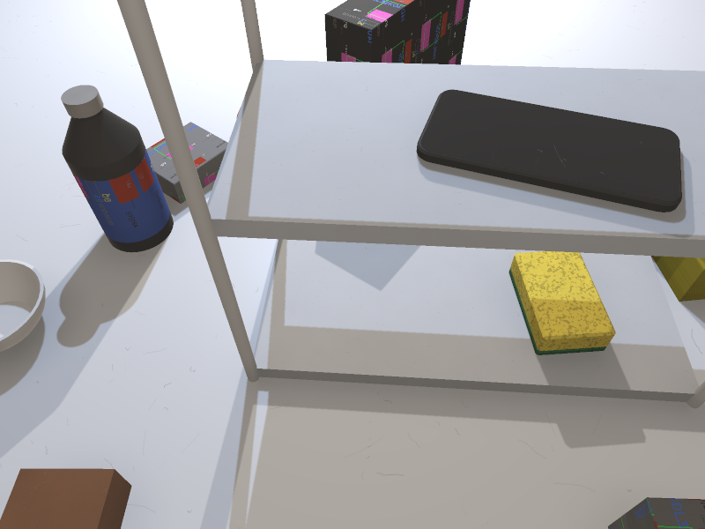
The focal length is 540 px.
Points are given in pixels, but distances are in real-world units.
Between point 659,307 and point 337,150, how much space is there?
0.34m

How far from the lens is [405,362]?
0.46m

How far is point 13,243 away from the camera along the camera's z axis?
1.865ft

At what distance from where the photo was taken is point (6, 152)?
0.67 metres

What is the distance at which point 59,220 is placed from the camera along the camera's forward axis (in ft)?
1.93

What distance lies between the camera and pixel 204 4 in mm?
912

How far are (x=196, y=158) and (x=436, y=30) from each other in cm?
32.3

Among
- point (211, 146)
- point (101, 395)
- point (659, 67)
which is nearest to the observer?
point (101, 395)

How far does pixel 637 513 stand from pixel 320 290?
0.980ft

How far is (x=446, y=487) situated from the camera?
404 mm

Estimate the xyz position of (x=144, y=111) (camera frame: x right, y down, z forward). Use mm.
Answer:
(-277, -204, 717)

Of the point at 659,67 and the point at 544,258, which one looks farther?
the point at 659,67

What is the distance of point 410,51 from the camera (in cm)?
61.5

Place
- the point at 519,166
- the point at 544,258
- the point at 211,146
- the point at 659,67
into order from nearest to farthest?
the point at 519,166 → the point at 544,258 → the point at 211,146 → the point at 659,67

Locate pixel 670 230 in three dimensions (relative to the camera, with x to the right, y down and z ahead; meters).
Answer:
(0.180, -0.019, 0.304)

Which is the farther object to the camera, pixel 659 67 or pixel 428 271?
pixel 659 67

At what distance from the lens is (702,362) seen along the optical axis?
46.8 centimetres

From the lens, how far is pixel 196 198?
297 mm

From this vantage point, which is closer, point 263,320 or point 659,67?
point 263,320

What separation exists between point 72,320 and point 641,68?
2.622ft

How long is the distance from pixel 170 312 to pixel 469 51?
22.95 inches

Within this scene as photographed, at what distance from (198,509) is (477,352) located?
252mm

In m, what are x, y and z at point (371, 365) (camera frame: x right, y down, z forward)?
(0.016, 0.085, 0.454)
